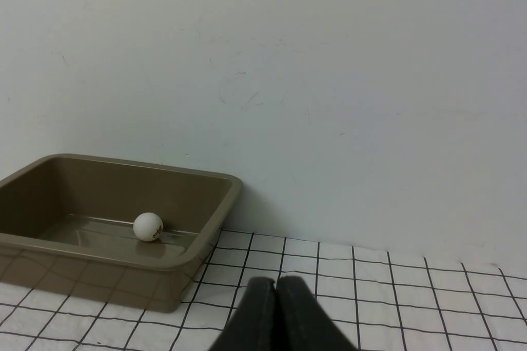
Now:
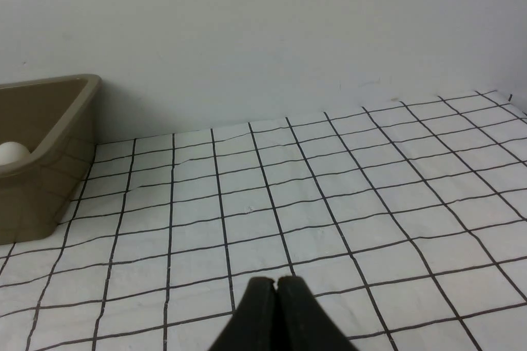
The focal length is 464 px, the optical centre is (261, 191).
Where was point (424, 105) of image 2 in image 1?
[521, 281]
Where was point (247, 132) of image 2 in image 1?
[349, 257]
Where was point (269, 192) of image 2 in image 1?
[358, 331]
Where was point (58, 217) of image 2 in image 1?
[182, 295]
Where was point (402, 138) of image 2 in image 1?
[492, 312]
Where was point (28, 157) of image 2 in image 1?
[182, 258]
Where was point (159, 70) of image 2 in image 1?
[290, 186]
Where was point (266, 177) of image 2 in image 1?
[358, 313]
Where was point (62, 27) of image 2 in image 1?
[225, 137]
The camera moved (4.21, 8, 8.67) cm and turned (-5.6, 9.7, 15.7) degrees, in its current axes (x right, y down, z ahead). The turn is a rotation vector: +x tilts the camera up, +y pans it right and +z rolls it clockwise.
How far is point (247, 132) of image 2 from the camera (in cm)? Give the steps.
Match in image 1: (349, 257)
Lens distortion: small
Without the rotation = (349, 257) rotated by (5.6, -9.7, -15.7) degrees = (278, 196)
Shift in y = 196 - 132 = 64 px
Pixels from centre = 196 - 191 = 5 px
Depth = (focal length * move down - pixels from centre * move ahead) / shift = (464 * 8 - 5 * 8.67) / 64 = (3712 - 43.35) / 64 = 3668.65 / 64 = 57.3 cm
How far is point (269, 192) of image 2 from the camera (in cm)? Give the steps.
Match in image 1: (358, 331)
Lens distortion: small
Without the rotation = (358, 331) rotated by (5.6, -9.7, -15.7) degrees = (304, 261)
Shift in y = 261 - 192 = 69 px
Pixels from centre = 261 - 191 = 70 px
Depth = (focal length * move down - pixels from centre * move ahead) / shift = (464 * 8 - 70 * 8.67) / 69 = (3712 - 606.9) / 69 = 3105.1 / 69 = 45.0 cm
